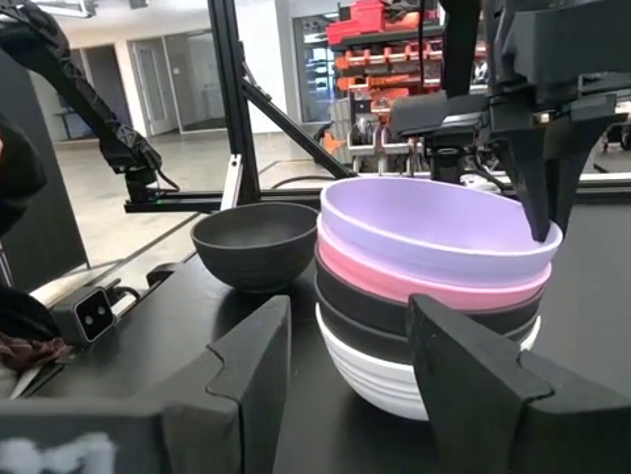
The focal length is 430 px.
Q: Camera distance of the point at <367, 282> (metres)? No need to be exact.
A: 0.23
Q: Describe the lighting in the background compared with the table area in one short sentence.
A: The background room is brightly lit, while the dark table area in front looks dimmer.
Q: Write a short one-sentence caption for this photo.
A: Robot grippers work around a set of colorful bowls on a dark table in a workshop.
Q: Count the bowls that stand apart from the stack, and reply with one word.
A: One
